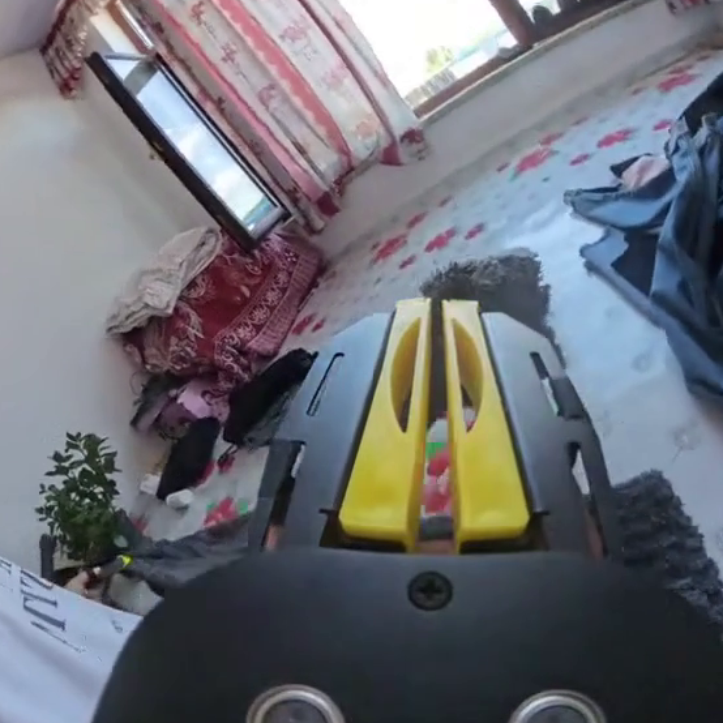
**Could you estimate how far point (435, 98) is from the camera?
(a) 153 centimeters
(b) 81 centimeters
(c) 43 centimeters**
(a)

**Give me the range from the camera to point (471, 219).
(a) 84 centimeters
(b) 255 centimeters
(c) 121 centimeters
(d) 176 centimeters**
(c)

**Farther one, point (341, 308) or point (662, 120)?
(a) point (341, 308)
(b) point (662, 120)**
(a)

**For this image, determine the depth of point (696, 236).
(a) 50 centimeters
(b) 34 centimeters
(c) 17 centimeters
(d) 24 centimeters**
(b)

